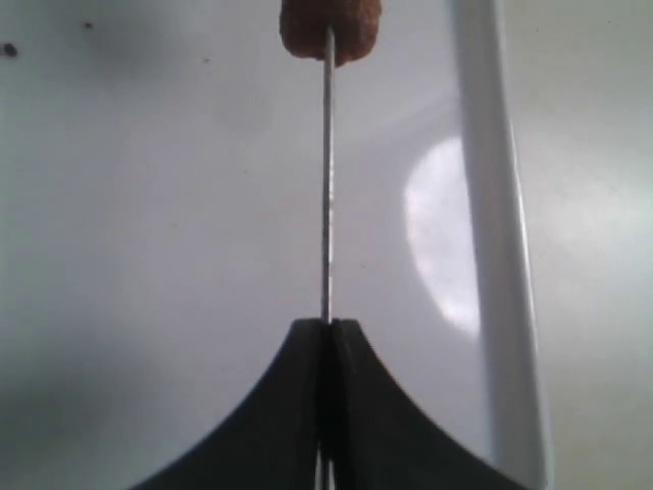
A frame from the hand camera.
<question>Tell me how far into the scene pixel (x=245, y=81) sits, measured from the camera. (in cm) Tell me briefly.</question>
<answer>In this image, the depth of pixel (x=245, y=81) is roughly 15.5 cm.</answer>
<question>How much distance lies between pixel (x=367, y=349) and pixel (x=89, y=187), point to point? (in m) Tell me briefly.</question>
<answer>A string stretched from pixel (x=367, y=349) to pixel (x=89, y=187) would measure 0.084 m.</answer>
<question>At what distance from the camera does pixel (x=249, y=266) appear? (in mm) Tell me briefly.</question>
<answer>In this image, the depth of pixel (x=249, y=266) is roughly 149 mm.</answer>
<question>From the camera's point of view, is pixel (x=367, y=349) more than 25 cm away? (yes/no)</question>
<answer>No.</answer>
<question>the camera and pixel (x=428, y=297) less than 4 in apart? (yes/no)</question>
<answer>No.</answer>
